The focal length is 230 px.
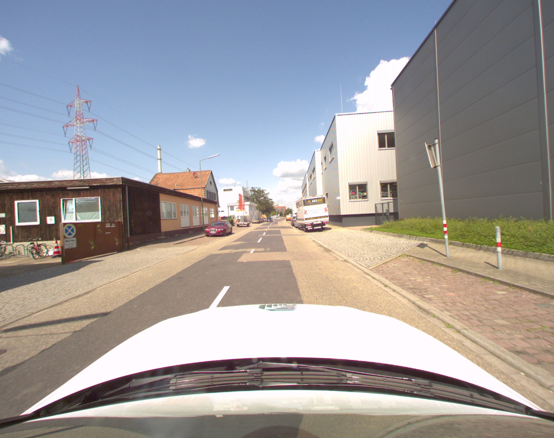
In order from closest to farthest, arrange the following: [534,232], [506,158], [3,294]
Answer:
[3,294]
[534,232]
[506,158]

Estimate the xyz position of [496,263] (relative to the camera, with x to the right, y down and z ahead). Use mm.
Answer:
(5245, 1041, 5626)

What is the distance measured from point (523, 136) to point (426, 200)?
6.22m

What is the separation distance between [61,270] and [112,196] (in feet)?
20.1

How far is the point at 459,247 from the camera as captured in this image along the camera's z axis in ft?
26.4

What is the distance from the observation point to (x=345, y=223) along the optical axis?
23036mm

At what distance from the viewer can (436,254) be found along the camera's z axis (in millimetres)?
7130

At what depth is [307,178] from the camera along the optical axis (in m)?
53.1

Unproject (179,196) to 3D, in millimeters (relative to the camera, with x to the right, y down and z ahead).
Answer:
(-8989, -2011, 21285)

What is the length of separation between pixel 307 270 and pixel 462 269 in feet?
12.1

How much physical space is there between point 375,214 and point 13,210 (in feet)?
87.1

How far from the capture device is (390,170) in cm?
2254

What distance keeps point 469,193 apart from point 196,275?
39.5 ft

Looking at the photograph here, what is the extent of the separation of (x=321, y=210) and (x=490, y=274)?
54.4ft

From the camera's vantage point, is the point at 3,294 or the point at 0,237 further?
the point at 0,237

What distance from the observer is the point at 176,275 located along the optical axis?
21.7 feet

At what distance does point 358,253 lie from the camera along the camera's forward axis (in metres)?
8.90

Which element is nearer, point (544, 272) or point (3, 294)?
point (544, 272)

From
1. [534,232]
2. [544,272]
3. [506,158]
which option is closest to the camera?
[544,272]

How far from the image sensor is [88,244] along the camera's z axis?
1084 centimetres

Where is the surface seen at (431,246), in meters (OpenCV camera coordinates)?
(5.75, 1.00, 8.73)

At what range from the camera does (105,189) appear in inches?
515

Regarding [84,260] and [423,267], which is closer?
[423,267]
